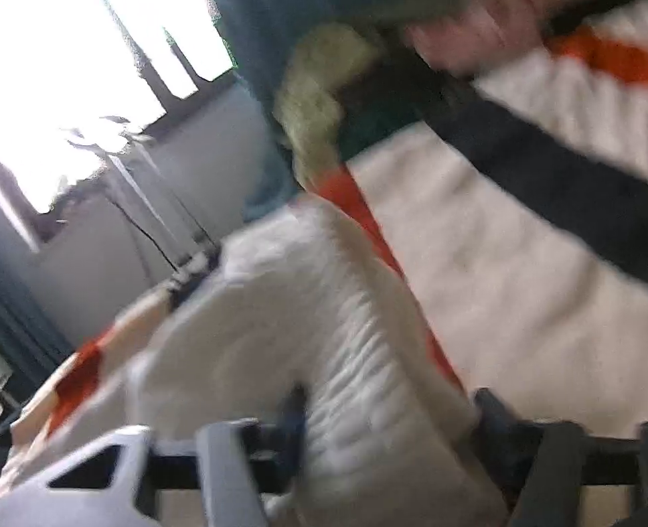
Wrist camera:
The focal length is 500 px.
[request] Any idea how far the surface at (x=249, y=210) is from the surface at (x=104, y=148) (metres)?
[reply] 0.56
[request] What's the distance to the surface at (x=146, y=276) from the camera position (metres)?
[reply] 1.85
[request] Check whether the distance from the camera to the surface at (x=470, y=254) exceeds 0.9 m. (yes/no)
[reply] no
